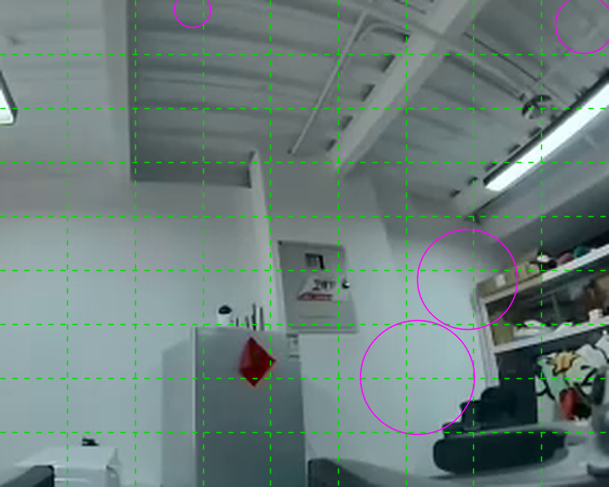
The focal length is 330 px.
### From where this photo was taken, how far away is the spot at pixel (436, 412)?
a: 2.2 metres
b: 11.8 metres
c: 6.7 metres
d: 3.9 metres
a

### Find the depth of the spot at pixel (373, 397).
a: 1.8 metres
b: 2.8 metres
a

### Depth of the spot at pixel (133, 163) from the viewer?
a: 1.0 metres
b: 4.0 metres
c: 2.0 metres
c

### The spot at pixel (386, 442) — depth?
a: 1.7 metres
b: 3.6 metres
a

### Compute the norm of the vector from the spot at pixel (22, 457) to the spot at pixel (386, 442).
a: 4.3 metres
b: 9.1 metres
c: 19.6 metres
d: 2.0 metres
d

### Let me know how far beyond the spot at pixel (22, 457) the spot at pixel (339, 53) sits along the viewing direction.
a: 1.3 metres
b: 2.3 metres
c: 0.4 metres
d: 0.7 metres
d

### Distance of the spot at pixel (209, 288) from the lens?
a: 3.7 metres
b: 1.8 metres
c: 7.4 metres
b

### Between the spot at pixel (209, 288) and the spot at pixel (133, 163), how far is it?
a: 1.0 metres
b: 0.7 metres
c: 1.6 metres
a

